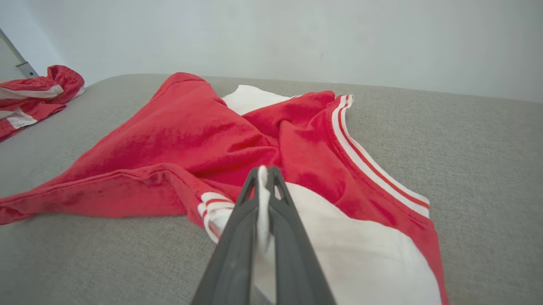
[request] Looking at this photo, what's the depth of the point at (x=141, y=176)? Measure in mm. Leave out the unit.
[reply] 183
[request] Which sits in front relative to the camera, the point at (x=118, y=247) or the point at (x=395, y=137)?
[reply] point at (x=118, y=247)
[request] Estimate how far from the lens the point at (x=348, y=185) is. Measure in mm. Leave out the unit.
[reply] 163
